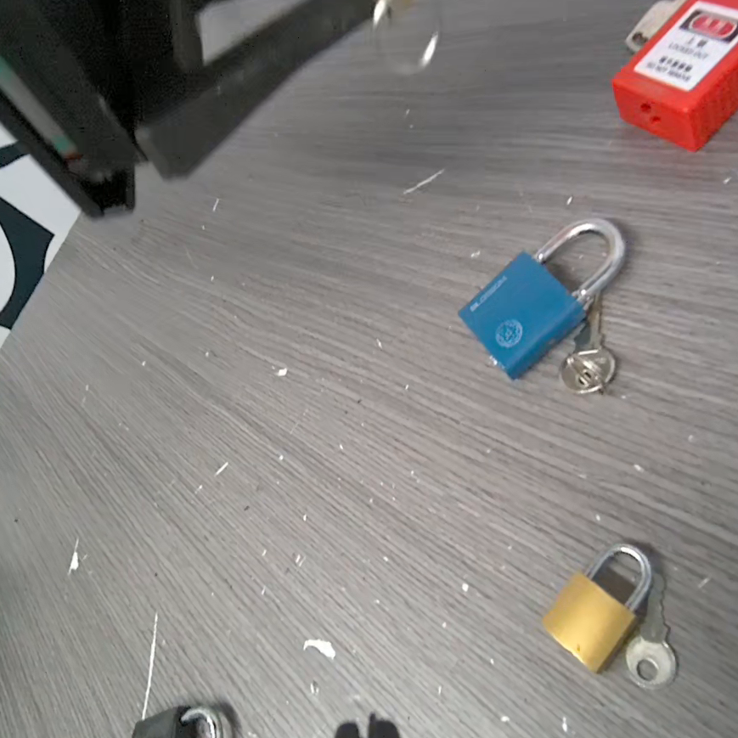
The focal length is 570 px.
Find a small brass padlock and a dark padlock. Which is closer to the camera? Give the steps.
Small brass padlock: pixel (587, 622), depth ≈ 16.6 cm
Dark padlock: pixel (179, 735), depth ≈ 24.1 cm
Comparison: 16.6 < 24.1
Closer to the camera: small brass padlock
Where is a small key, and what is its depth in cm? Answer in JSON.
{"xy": [650, 657], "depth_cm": 16.1}
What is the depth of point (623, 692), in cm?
16.3
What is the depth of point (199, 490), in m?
0.308
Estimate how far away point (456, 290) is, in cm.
25.3
